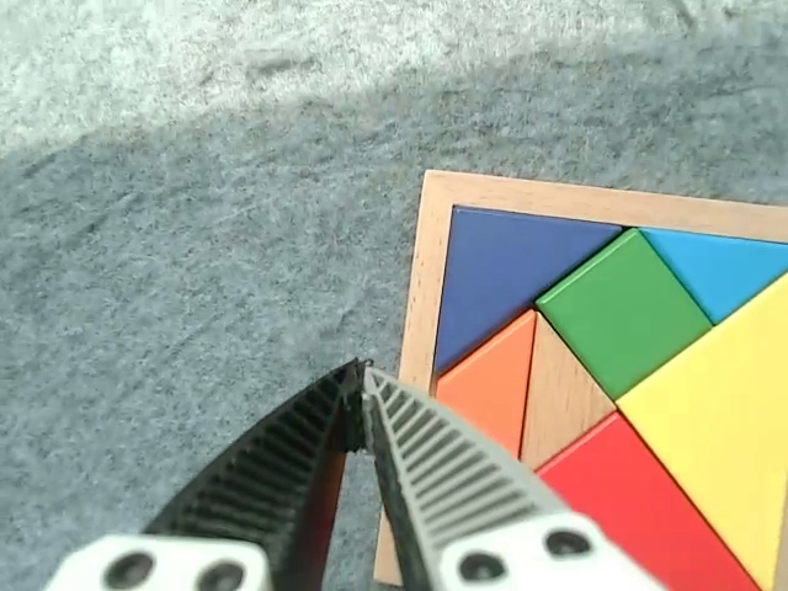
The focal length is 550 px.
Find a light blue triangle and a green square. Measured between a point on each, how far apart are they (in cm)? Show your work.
Light blue triangle: at (727, 264), depth ≈ 15.4 cm
Green square: at (622, 314), depth ≈ 15.5 cm
Difference across the image ≈ 3.1 cm
Depth difference = 15.5 - 15.4 = 0.1 cm
Distance = √(difference across the image² + depth difference²) = √(3.1² + 0.1²) = 3.1 cm
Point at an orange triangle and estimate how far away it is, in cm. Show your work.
Position in the image: (493, 399)
Edge pixels: (445, 374), (528, 384)
Apparent size = √((528 - 445)² + (384 - 374)²) = 84 px
True size ≈ 2.4 cm
Depth = focal length · true size / apparent size = 550 · 2.4 / 84 = 15.7 cm
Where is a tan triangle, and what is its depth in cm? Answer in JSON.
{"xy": [560, 399], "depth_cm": 15.7}
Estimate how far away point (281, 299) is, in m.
0.172
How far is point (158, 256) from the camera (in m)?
0.174
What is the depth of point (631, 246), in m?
0.156
